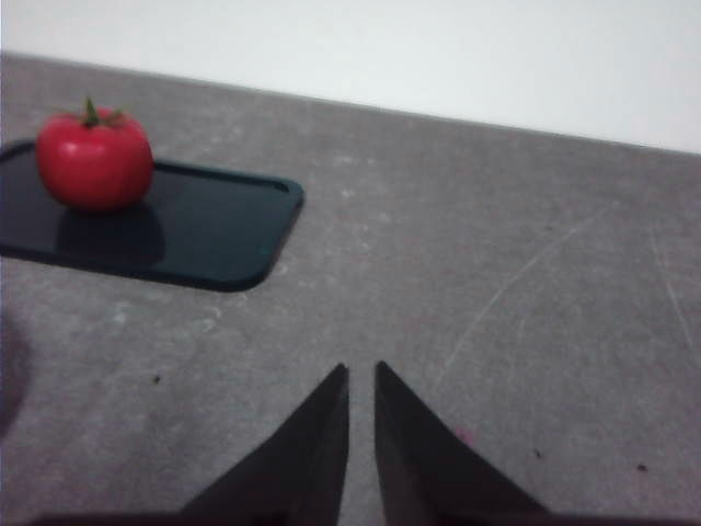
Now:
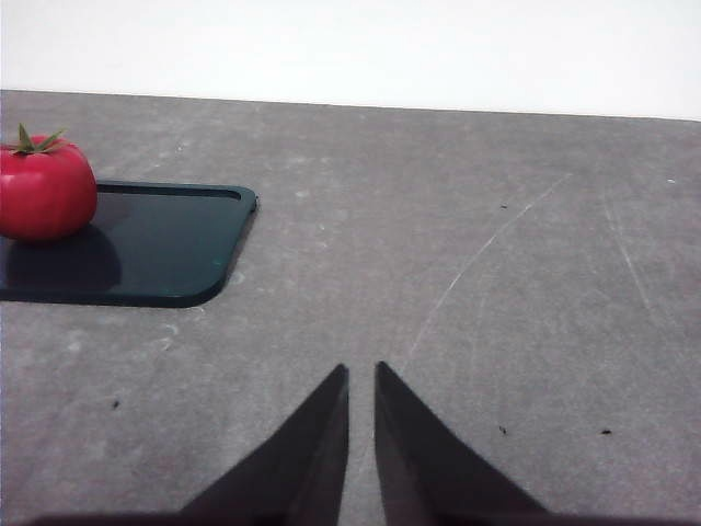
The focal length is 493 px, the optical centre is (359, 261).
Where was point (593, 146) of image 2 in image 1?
[642, 176]
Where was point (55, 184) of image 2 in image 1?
[116, 158]
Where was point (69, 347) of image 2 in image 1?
[115, 318]
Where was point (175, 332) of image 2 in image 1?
[218, 315]
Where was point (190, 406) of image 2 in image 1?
[228, 389]
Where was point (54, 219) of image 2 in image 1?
[110, 192]
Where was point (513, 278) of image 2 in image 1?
[554, 302]
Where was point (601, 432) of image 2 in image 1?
[637, 467]
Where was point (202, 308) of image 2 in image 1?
[245, 295]
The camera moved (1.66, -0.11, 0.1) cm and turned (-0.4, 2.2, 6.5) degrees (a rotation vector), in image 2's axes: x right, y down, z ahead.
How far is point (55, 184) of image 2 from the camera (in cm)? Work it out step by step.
Same point in image 1: (116, 158)
Lens distortion: small
Without the rotation = (116, 158) rotated by (0.4, -2.2, -6.5) degrees = (81, 182)
Parallax in x = 81 - 55 = 26 px
Pixels from centre = 81 - 359 = -278 px
Depth = (focal length × move right - pixels from centre × move ahead) / parallax = (493 × 1.66 - (-278) × 0.1) / 26 = (818.38 - (-27.8)) / 26 = 846.18 / 26 = 32.5 cm
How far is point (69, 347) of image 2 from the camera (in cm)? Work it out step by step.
Same point in image 1: (115, 318)
Lens distortion: small
Without the rotation = (115, 318) rotated by (0.4, -2.2, -6.5) degrees = (99, 344)
Parallax in x = 99 - 69 = 30 px
Pixels from centre = 99 - 359 = -260 px
Depth = (focal length × move right - pixels from centre × move ahead) / parallax = (493 × 1.66 - (-260) × 0.1) / 30 = (818.38 - (-26)) / 30 = 844.38 / 30 = 28.1 cm
